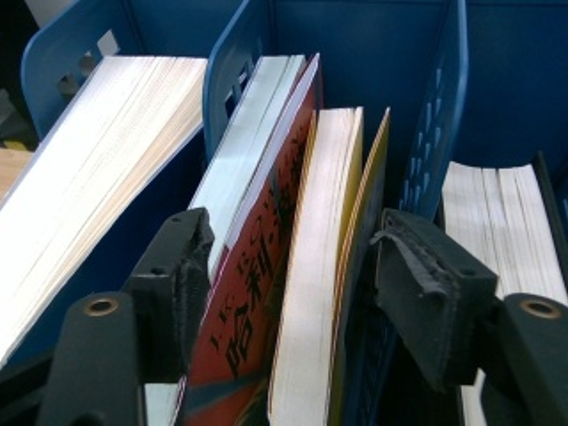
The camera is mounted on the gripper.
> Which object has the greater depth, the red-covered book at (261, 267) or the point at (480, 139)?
The point at (480, 139).
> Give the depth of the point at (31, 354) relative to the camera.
~11 centimeters.
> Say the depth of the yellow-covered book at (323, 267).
~14 centimeters.
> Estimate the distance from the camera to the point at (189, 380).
~10 centimeters.
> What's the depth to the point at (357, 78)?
~21 centimeters.
